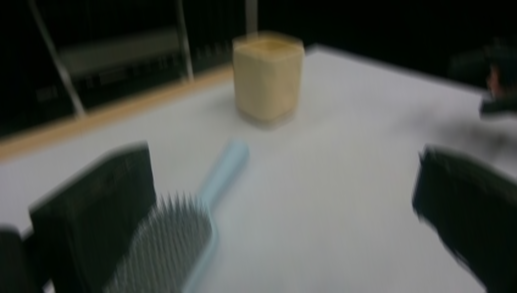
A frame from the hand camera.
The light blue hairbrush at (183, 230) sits 22.7cm from the camera.
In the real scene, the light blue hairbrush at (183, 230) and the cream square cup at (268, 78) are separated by 22.4cm, point to point.
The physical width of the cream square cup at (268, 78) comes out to 9.8cm.
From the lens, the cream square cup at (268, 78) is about 35.9cm away.
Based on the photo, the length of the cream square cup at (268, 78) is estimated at 14.1cm.
